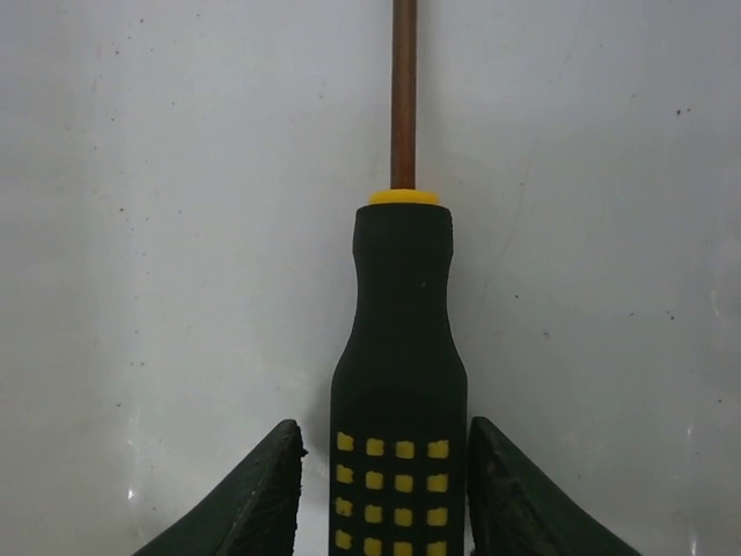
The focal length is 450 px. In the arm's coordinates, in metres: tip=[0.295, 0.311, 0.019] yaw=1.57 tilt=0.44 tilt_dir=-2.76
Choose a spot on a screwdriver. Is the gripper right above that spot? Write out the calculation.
Screwdriver: pixel (401, 381)
Where the gripper would land: (384, 444)
Gap right in the image: about 0.005 m
Gap up in the image: about 0.018 m
Image right, in the arm's axes = (cos(yaw), sin(yaw)) = (cos(1.57), sin(1.57)) = (0.001, 1.000)
Image up, in the arm's axes = (-sin(yaw), cos(yaw)) = (-1.000, 0.001)
Move = gap right * image right + gap up * image up = 0.005 * (0.001, 1.000) + 0.018 * (-1.000, 0.001) = (-0.018, 0.005) m
Goal = tip + move = (0.295, 0.311) + (-0.018, 0.005) = (0.277, 0.316) m
Length of the move = sqrt((-0.018)^2 + 0.005^2) = 0.019 m
Lined up (within 0.02 m)? 0.019 < 0.02, so yes
